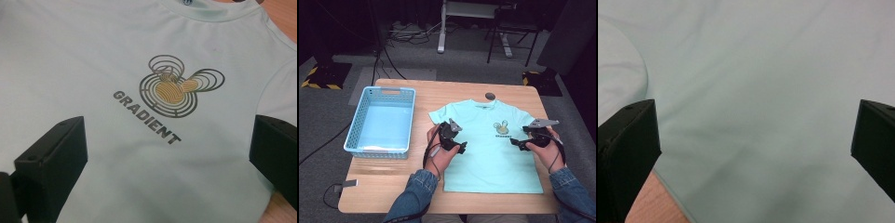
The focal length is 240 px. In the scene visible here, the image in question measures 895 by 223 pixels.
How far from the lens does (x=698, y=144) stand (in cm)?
14.1

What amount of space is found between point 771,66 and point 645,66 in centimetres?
8.9

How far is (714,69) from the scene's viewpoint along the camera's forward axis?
168mm

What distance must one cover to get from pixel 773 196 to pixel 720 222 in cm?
3.0

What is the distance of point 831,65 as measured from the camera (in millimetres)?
169

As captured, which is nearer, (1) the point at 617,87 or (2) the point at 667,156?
(2) the point at 667,156

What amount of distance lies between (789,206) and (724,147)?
47 millimetres

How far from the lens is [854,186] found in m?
0.131

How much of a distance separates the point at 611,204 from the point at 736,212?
7.1 centimetres

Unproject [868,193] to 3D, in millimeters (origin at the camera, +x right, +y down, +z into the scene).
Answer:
(64, 43, 129)

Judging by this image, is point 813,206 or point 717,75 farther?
point 717,75

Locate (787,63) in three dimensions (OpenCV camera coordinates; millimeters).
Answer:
(28, -33, 170)

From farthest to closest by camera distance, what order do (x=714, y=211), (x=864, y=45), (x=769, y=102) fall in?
(x=864, y=45)
(x=769, y=102)
(x=714, y=211)

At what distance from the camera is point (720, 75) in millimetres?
165

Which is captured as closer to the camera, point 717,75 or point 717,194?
point 717,194

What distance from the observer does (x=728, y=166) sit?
135 millimetres

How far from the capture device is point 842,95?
0.157 meters

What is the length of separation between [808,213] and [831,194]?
16 mm

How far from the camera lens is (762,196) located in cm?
12.7

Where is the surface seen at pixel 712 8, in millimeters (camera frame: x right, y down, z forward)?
(-29, -85, 198)

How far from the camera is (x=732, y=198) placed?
0.416 feet

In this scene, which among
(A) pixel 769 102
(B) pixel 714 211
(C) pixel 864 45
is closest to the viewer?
(B) pixel 714 211

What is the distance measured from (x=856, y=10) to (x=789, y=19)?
0.179 ft
